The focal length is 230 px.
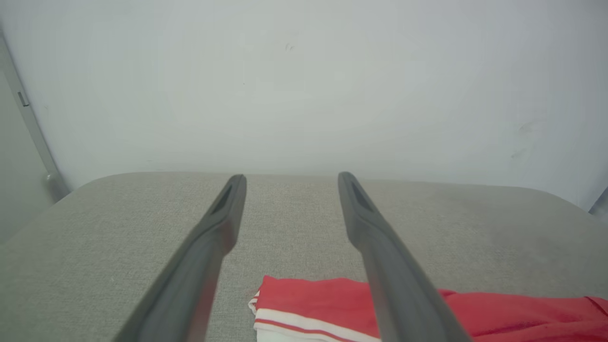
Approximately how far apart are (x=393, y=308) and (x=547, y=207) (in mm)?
669

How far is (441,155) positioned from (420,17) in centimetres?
39.3

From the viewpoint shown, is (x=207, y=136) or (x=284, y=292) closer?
(x=284, y=292)

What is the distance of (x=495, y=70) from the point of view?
1.970 ft

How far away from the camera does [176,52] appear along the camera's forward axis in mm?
534

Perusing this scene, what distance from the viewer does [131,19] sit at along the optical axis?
0.50 metres

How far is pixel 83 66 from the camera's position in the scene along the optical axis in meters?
0.53

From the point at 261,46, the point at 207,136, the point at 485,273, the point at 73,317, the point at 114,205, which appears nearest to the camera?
the point at 73,317

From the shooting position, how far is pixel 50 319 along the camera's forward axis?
21.1 cm

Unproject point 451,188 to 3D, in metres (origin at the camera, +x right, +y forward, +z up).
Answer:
(0.331, 0.512, -0.058)

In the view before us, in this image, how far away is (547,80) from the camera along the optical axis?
62.1cm

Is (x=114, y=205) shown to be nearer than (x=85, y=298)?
No

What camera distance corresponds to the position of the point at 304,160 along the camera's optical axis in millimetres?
681

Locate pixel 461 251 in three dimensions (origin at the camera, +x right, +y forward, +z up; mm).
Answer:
(231, 331, -129)

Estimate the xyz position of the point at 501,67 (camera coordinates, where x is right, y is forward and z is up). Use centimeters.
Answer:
(53.3, 59.9, 25.5)

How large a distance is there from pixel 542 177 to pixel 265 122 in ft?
3.16

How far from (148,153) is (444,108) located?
0.84m

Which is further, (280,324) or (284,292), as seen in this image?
(284,292)

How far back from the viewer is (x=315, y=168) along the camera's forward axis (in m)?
0.69

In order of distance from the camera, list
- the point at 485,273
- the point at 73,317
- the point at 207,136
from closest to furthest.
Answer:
the point at 73,317, the point at 485,273, the point at 207,136

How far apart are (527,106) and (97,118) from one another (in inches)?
47.26

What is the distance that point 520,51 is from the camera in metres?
0.58

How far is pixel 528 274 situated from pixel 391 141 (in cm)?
43.2
